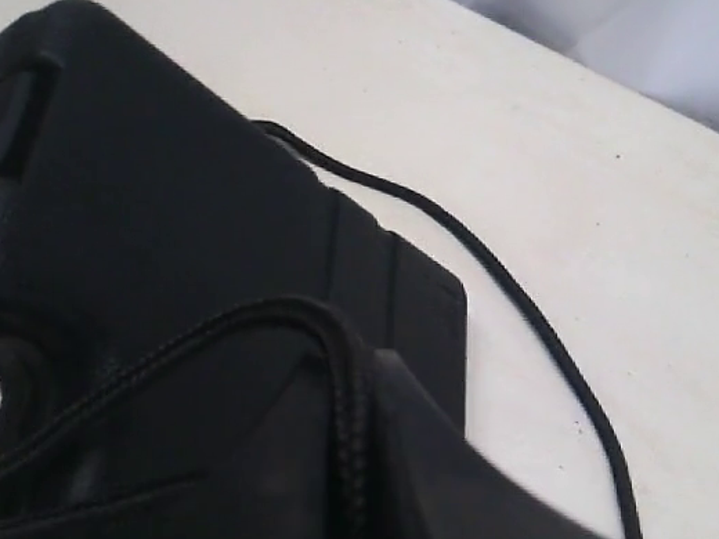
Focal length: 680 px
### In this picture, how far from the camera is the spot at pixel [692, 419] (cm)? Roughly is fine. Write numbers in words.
thirty-two centimetres

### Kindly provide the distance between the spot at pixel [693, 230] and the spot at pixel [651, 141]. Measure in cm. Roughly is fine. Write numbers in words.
six centimetres

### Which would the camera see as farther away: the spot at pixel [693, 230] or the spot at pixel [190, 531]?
the spot at pixel [693, 230]

